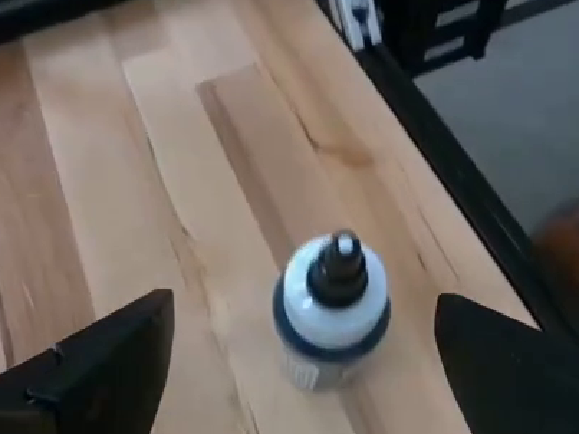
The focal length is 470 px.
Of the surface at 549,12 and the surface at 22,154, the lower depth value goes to the surface at 22,154.
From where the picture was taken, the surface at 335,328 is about 12 cm away.
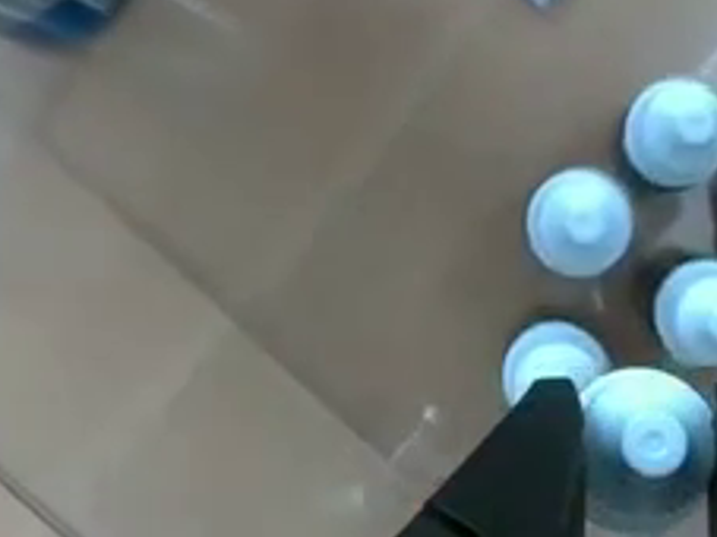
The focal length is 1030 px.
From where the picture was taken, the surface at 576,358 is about 19 cm away.
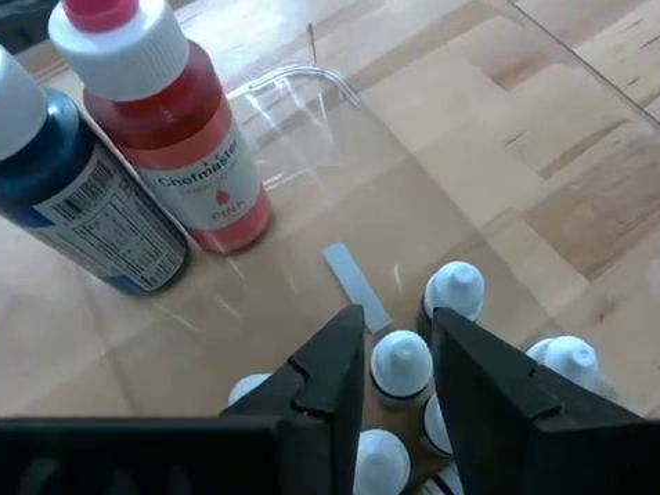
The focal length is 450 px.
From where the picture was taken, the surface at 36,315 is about 18 cm away.
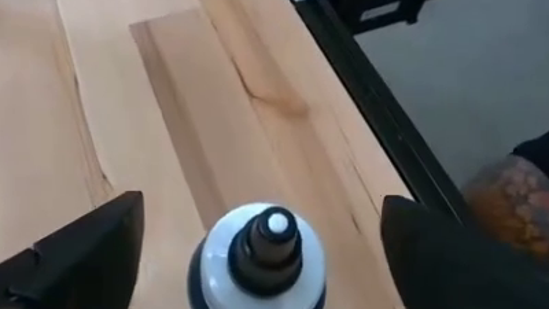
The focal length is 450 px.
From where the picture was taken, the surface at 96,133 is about 21 cm away.
